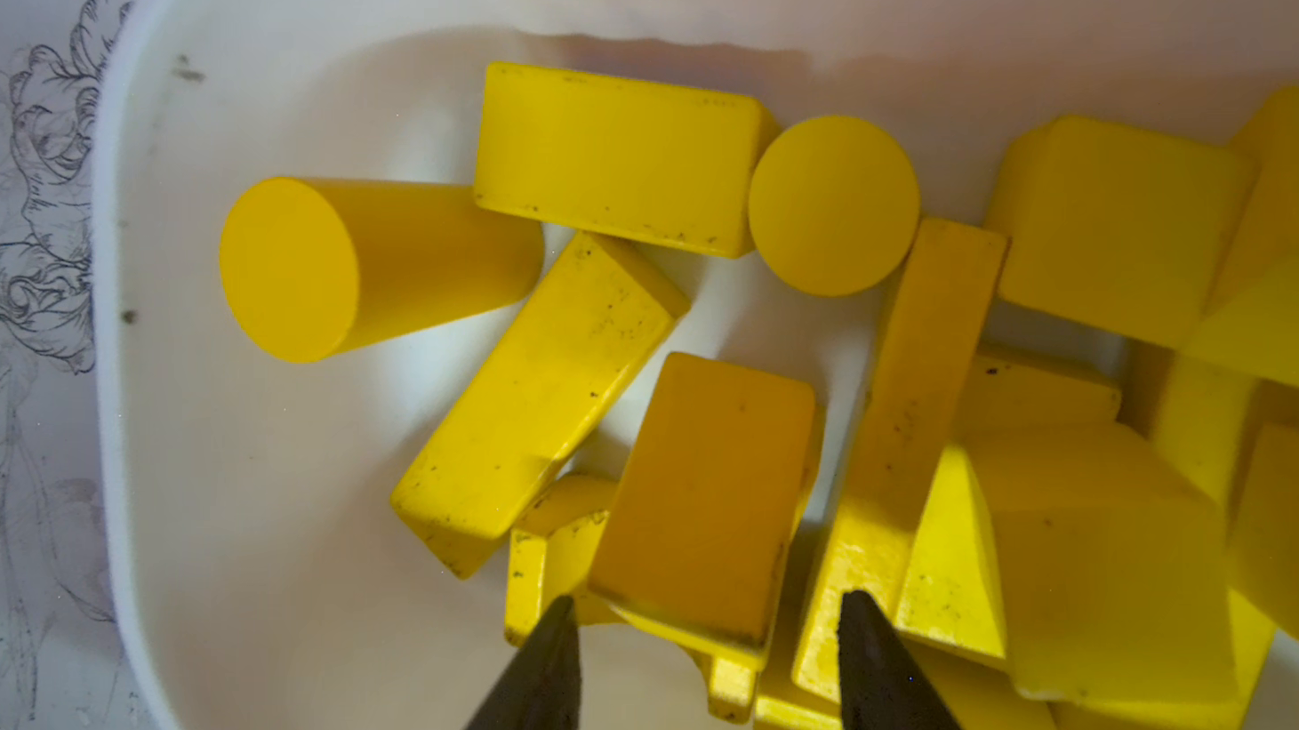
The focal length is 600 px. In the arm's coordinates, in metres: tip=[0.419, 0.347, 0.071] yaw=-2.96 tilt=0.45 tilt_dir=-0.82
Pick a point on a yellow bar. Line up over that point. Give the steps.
Yellow bar: at (701, 496)
Where the gripper would land: (711, 631)
Error right in the picture ≈ -0.004 m
Error up in the picture ≈ 0.018 m
Picture right, in the arm's axes = (cos(yaw), sin(yaw)) = (cos(-2.96), sin(-2.96)) = (-0.984, -0.181)
Picture up, in the arm's axes = (-sin(yaw), cos(yaw)) = (0.181, -0.984)
Move = error right × picture right + error up × picture up = -0.004 × (-0.984, -0.181) + 0.018 × (0.181, -0.984) = (0.007, -0.017) m
Goal = tip + move = (0.419, 0.347) + (0.007, -0.017) = (0.426, 0.330) m
Length of the move = √(0.007² + (-0.017)²) = 0.018 m
Lined up already (within 0.02 m)? 0.018 < 0.02, so yes
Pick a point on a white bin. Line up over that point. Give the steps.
White bin: at (117, 320)
Where the gripper would land: (711, 631)
Error right in the picture ≈ -0.109 m
Error up in the picture ≈ 0.043 m
Picture right, in the arm's axes = (cos(yaw), sin(yaw)) = (cos(-2.96), sin(-2.96)) = (-0.984, -0.181)
Picture up, in the arm's axes = (-sin(yaw), cos(yaw)) = (0.181, -0.984)
Move = error right × picture right + error up × picture up = -0.109 × (-0.984, -0.181) + 0.043 × (0.181, -0.984) = (0.115, -0.023) m
Goal = tip + move = (0.419, 0.347) + (0.115, -0.023) = (0.534, 0.324) m
Length of the move = √(0.115² + (-0.023)²) = 0.117 m
Lined up already (within 0.02 m)? 0.117 ≥ 0.02, so no
